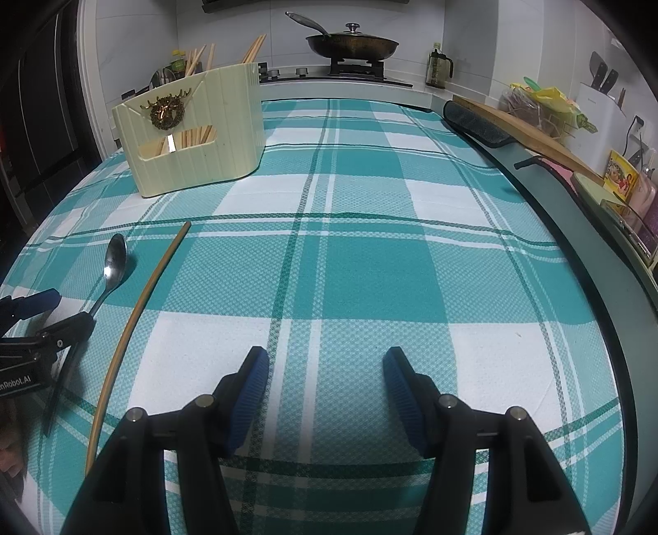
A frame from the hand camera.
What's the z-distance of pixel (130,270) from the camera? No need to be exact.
16 cm
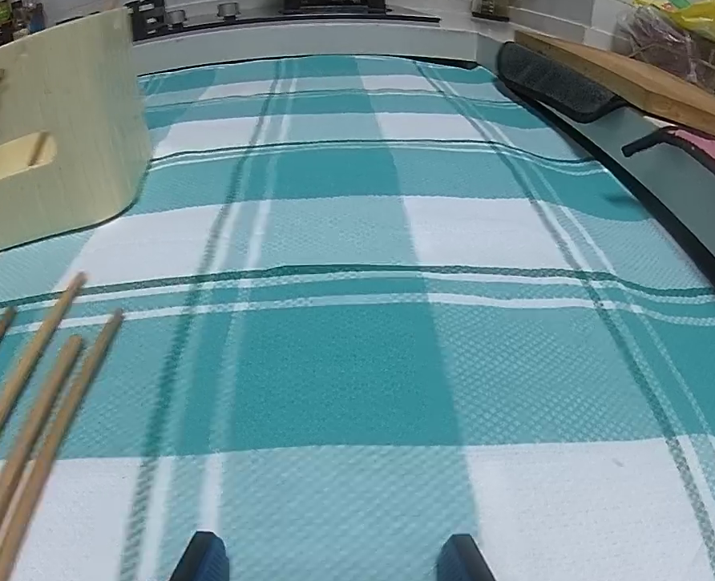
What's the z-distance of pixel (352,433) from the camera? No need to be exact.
15 cm
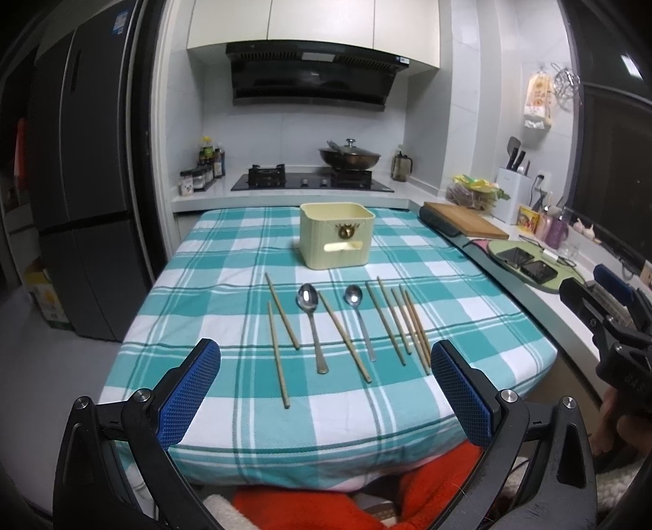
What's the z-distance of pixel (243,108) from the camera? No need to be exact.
122 cm
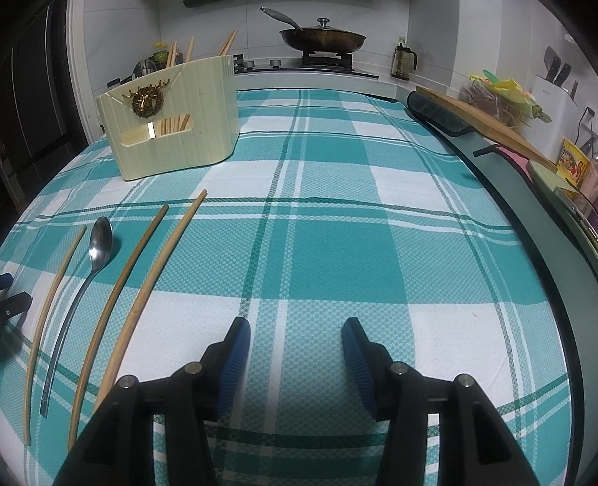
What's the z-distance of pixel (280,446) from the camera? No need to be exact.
8 cm
